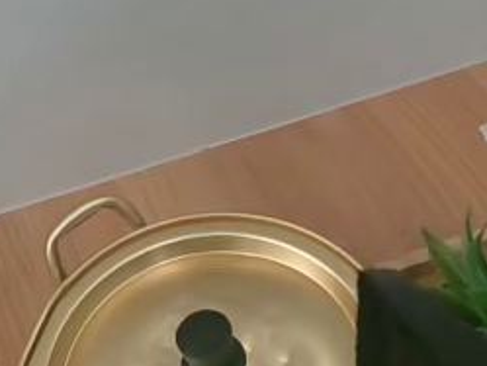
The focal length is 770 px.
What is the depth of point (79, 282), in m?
0.334
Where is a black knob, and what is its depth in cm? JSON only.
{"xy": [212, 353], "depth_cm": 28.9}
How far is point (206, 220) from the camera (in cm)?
35.9
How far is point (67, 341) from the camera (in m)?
0.314
